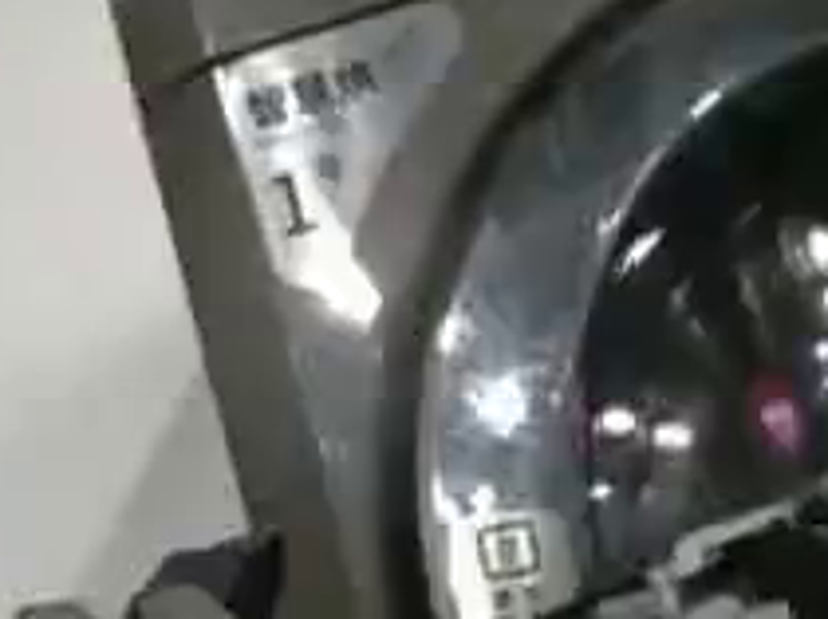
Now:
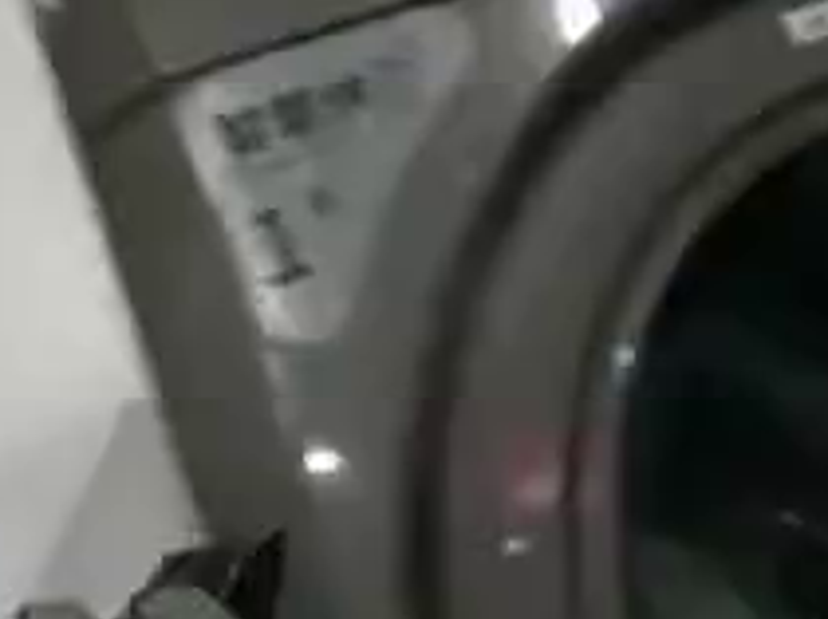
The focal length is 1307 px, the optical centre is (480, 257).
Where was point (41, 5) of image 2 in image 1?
out of view
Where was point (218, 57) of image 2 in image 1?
[253, 42]
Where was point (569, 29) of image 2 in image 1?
[557, 21]
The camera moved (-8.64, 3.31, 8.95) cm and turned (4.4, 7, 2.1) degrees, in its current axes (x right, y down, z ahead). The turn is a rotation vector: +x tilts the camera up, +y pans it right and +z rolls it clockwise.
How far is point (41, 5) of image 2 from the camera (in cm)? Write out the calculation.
Match in image 1: out of view, so can't triangulate
Depth by eye ≈ 60.3 cm
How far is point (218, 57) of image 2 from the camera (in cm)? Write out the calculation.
Match in image 1: (253, 42)
Lens distortion: small
Without the rotation = (253, 42) rotated by (-4.4, -7, -2.1) degrees = (81, 151)
Parallax in x = 81 - 218 = -137 px
Pixels from centre = 81 - 480 = -399 px
Depth = (focal length * move right - pixels from centre * move ahead) / parallax = (1307 * (-8.64) - (-399) * 8.95) / (-137) = (-11292.48 - (-3571.05)) / (-137) = -7721.43 / (-137) = 56.4 cm
